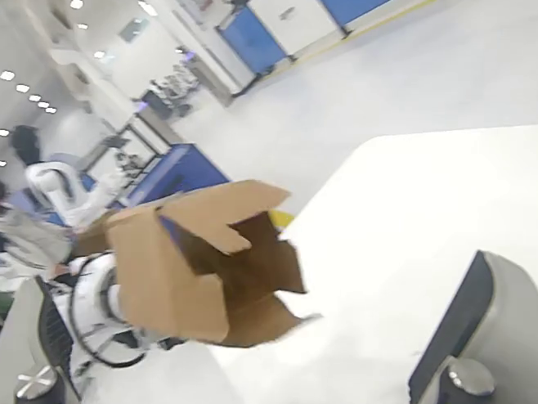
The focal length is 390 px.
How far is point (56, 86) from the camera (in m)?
6.47
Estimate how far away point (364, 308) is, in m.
0.56
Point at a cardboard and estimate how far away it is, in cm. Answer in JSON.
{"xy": [166, 249], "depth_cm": 22.0}
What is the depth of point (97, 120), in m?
6.34
